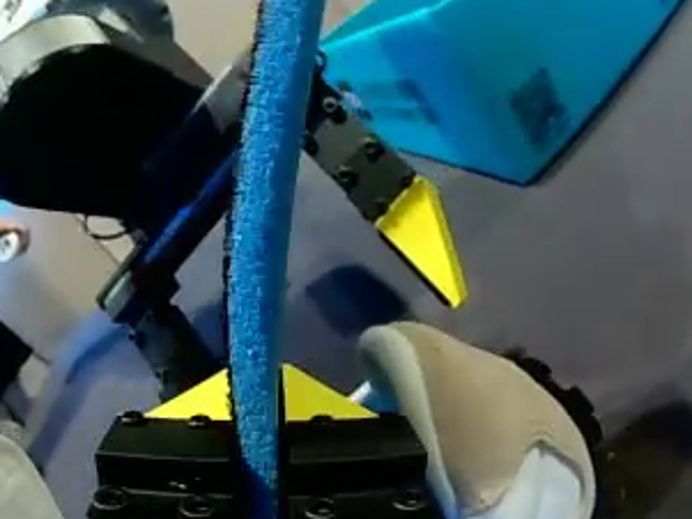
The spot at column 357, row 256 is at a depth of forty-one centimetres.
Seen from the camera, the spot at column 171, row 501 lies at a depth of seven centimetres.
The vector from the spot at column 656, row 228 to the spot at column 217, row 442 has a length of twenty-four centimetres.
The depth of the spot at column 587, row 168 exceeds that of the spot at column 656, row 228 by seven centimetres.
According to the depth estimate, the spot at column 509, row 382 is eleven centimetres from the camera.
